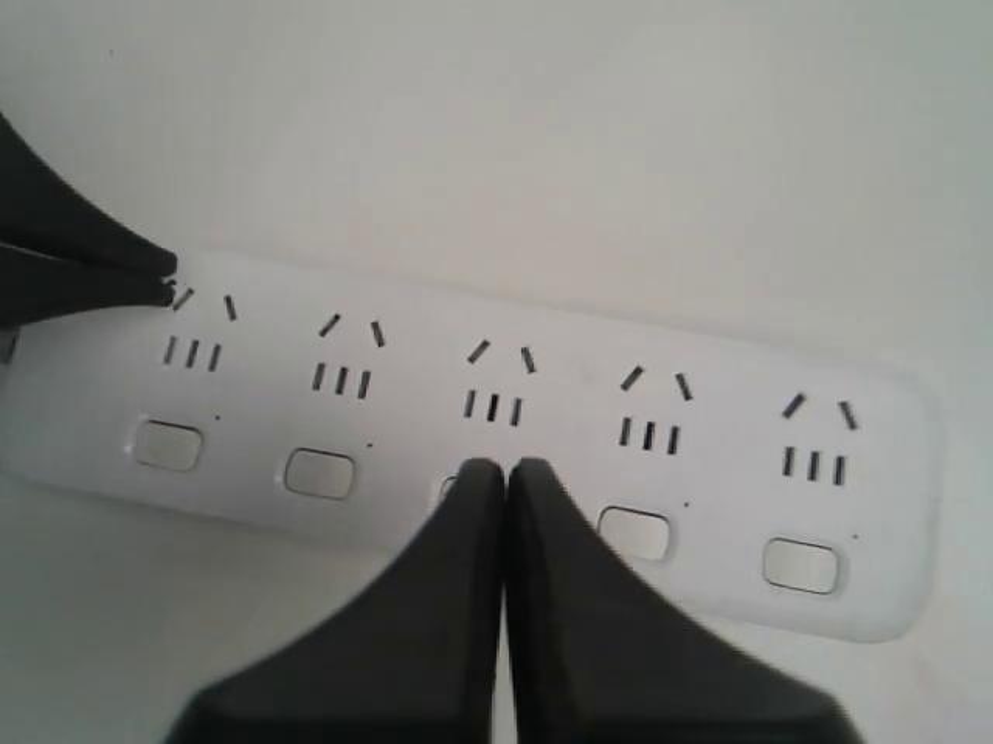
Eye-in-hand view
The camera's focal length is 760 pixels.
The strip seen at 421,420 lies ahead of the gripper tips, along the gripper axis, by 8.9 cm.
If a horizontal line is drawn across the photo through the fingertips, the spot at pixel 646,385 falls above it.
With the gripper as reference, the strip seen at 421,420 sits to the left.
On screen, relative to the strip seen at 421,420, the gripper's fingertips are lower.
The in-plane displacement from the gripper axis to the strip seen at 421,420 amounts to 2.1 cm to the left and 2.1 cm down.
